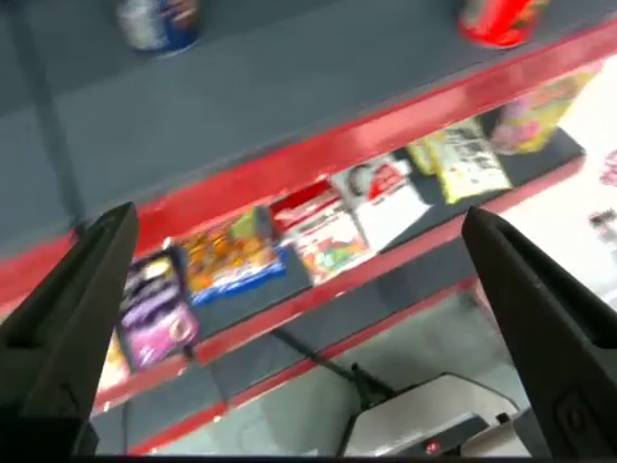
Camera distance of the spot at pixel (359, 145)? 375 millimeters.
Camera-to-spot at pixel (129, 61) range? 383 millimeters.
I'm checking: the spot at pixel (292, 248) further than 500 millimeters from the camera? Return a boolean. True
Now determine: the spot at pixel (395, 31) or the spot at pixel (559, 169), which is farther from the camera? The spot at pixel (559, 169).
Measure the spot at pixel (395, 31) to the spot at pixel (210, 82), straight line. 183 millimeters.
What's the distance to the spot at pixel (210, 82) from the camera position? 372 millimeters.
Quick one: depth of the spot at pixel (252, 120)? 351 millimeters.
